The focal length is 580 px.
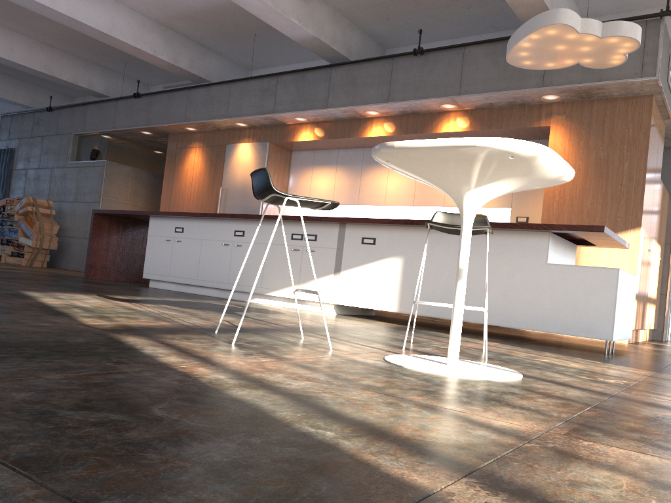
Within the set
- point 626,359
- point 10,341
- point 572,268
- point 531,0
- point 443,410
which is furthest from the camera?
point 531,0

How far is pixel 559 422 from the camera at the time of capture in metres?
1.65

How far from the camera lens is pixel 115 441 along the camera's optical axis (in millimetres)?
1045

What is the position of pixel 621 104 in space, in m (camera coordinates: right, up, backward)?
(2.90, 1.77, -6.44)

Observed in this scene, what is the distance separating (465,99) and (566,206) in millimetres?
1784

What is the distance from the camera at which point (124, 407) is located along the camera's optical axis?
4.23 ft

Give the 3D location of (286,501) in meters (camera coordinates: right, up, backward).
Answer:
(-0.11, -0.35, -0.85)

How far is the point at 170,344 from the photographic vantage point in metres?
2.39

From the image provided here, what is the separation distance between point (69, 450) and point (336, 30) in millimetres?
7746

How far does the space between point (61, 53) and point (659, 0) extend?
31.9 ft

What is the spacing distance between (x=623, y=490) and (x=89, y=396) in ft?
3.81

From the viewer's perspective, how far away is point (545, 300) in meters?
4.64

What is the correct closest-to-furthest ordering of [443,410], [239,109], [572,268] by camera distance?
1. [443,410]
2. [572,268]
3. [239,109]

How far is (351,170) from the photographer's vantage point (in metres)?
9.08

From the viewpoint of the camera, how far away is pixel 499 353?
3523 mm

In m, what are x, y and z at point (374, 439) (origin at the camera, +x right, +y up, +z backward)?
(0.03, -0.38, -1.25)

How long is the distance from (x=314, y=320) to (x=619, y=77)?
4.11m

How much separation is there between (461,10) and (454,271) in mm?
4105

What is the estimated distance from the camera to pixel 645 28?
5928mm

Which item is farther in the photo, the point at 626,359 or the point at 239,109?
the point at 239,109

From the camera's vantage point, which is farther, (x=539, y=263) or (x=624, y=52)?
(x=624, y=52)

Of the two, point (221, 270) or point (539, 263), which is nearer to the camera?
point (539, 263)

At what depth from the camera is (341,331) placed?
394 cm
